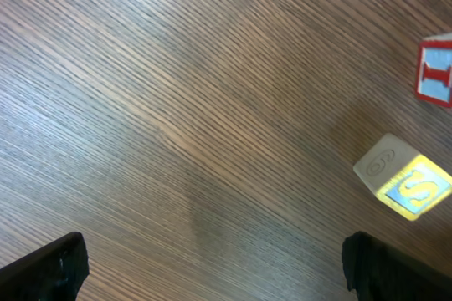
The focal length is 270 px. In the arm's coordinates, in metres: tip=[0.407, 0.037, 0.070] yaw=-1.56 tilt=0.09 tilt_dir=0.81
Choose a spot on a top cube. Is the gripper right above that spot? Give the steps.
Top cube: at (450, 86)
Where the gripper would land: (227, 155)
Offset right in the image ≈ 0.100 m
Offset up in the image ≈ 0.050 m
Image right, in the arm's axes = (cos(yaw), sin(yaw)) = (cos(-1.56), sin(-1.56)) = (0.011, -1.000)
Image up, in the arm's axes = (-sin(yaw), cos(yaw)) = (1.000, 0.011)
Move = offset right * image right + offset up * image up = 0.100 * (0.011, -1.000) + 0.050 * (1.000, 0.011) = (0.051, -0.099) m
New position = tip + move = (0.407, 0.037) + (0.051, -0.099) = (0.458, -0.062) m
Distance to move = sqrt(0.051^2 + (-0.099)^2) = 0.111 m
Lined up (within 0.02 m)? 0.111 >= 0.02, so no
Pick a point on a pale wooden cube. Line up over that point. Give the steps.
Pale wooden cube: at (408, 182)
Where the gripper would land: (227, 155)
Offset right in the image ≈ 0.092 m
Offset up in the image ≈ 0.002 m
Image right, in the arm's axes = (cos(yaw), sin(yaw)) = (cos(-1.56), sin(-1.56)) = (0.011, -1.000)
Image up, in the arm's axes = (-sin(yaw), cos(yaw)) = (1.000, 0.011)
Move = offset right * image right + offset up * image up = 0.092 * (0.011, -1.000) + 0.002 * (1.000, 0.011) = (0.003, -0.092) m
New position = tip + move = (0.407, 0.037) + (0.003, -0.092) = (0.410, -0.055) m
Distance to move = sqrt(0.003^2 + (-0.092)^2) = 0.092 m
Already lined up (within 0.02 m)? 0.092 >= 0.02, so no
